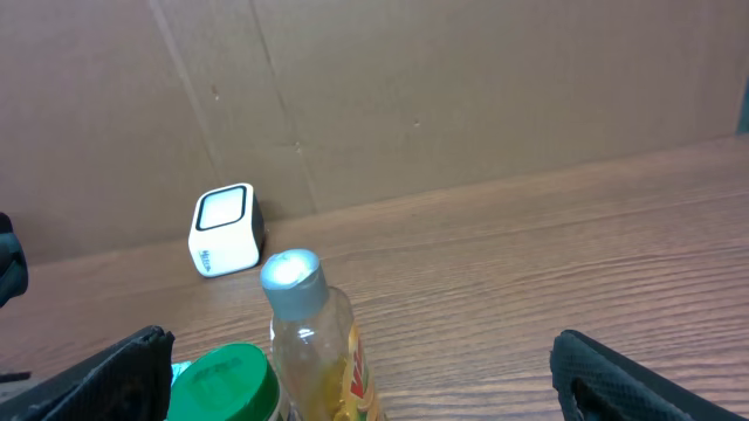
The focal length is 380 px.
Which vertical edge of the picture, left or right, is nearest to the green-lidded jar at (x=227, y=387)?

left

If the hand sits mid-frame, which side of it, left or right, has more room to spare because of the green-lidded jar?

right

Rotating the picture 90 degrees counterclockwise, which would sit farther right, the silver cap at (x=293, y=278) or the green-lidded jar?

the green-lidded jar

